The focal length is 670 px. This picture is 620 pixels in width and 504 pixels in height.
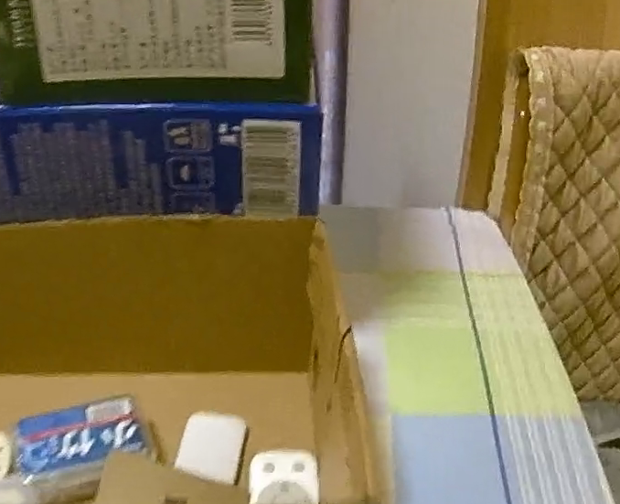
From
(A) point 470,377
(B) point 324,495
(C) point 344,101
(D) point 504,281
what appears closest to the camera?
(B) point 324,495

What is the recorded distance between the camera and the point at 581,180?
631 millimetres

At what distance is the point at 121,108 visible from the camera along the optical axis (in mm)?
417

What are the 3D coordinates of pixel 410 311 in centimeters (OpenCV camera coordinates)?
(8.3, 4.7, 56.3)

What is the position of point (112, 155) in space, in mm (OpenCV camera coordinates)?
(-127, -65, 434)

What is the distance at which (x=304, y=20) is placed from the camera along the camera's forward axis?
392mm

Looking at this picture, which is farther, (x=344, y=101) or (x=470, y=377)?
(x=344, y=101)

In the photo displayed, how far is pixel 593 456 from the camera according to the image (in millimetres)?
441

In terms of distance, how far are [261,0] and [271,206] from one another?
0.450 ft

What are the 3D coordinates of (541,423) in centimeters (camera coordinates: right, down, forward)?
(17.2, 11.5, 46.6)

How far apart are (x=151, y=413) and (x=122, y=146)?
7.10 inches

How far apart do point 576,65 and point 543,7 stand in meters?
0.06

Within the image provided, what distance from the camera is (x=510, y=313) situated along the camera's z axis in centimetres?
57.1

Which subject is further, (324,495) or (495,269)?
(495,269)

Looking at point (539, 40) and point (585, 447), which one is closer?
point (585, 447)

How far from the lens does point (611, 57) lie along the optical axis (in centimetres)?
59.1

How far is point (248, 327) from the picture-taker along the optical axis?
18.09 inches

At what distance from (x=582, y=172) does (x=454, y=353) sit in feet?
0.80

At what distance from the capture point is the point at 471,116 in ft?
2.19

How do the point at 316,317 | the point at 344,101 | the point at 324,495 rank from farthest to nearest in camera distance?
the point at 344,101 → the point at 316,317 → the point at 324,495

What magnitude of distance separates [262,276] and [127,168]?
0.372 ft

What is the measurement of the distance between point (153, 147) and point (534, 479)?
1.083 feet

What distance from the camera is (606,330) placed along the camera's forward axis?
0.70m
